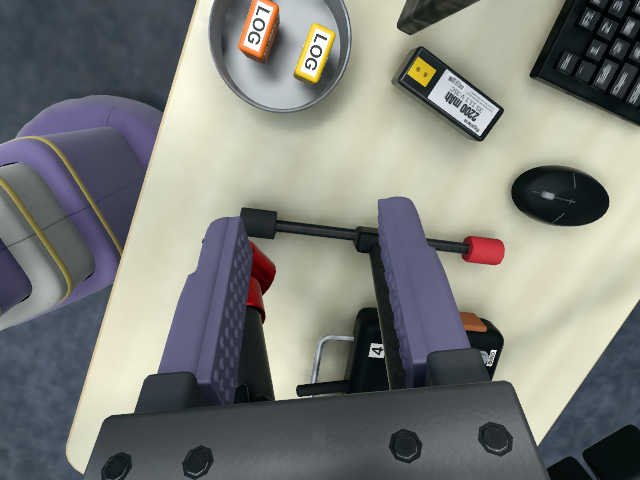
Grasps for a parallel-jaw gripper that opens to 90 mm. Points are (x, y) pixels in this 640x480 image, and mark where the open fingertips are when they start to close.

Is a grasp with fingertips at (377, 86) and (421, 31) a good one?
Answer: No

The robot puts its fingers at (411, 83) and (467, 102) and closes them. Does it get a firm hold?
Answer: No

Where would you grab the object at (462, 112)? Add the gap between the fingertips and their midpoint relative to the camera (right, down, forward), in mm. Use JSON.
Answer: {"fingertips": [[425, 124], [463, 67]], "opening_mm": 60, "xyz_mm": [116, -135, 390]}

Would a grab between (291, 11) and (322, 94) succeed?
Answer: No

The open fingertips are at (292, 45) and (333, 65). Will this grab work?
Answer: Yes

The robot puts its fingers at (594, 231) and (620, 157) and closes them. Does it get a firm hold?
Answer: No

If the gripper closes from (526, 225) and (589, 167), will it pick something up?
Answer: Yes

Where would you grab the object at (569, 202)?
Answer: [[548, 231], [566, 155]]

